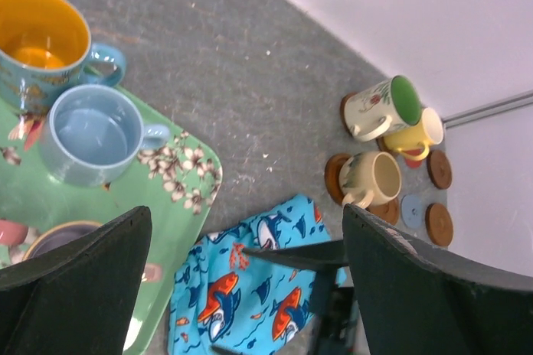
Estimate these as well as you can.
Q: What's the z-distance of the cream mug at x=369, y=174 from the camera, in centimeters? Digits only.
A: 56.8
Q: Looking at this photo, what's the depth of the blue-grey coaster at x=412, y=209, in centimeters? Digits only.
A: 78.2
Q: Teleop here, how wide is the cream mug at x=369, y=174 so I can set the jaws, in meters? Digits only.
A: 0.116
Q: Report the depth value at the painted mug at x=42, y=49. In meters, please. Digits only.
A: 0.370
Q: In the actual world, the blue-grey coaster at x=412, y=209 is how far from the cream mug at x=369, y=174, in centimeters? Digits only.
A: 29.3
